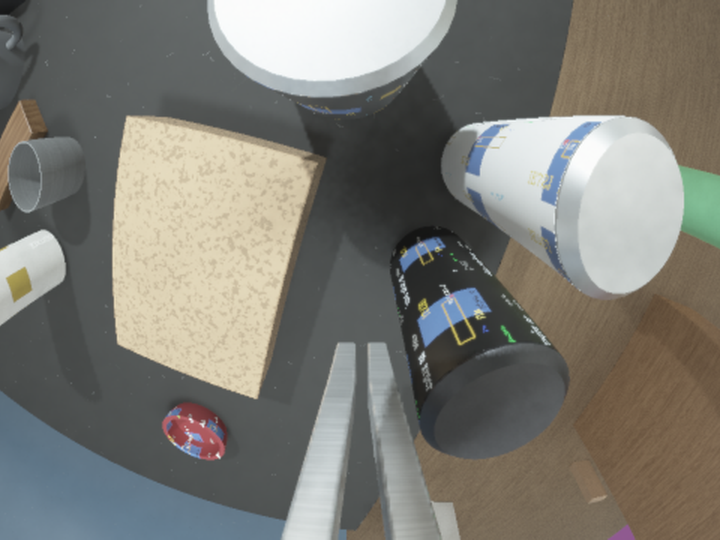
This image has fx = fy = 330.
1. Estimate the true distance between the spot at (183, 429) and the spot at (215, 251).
234 mm.
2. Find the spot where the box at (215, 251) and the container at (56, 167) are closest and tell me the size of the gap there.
72 mm.
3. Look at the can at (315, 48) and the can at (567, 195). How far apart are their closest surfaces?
40 mm.
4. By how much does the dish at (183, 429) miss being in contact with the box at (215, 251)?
81 mm.
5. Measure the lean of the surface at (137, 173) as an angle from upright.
90 degrees.
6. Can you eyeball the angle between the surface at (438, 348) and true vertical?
0 degrees.
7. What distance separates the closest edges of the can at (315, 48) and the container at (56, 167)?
170 mm.
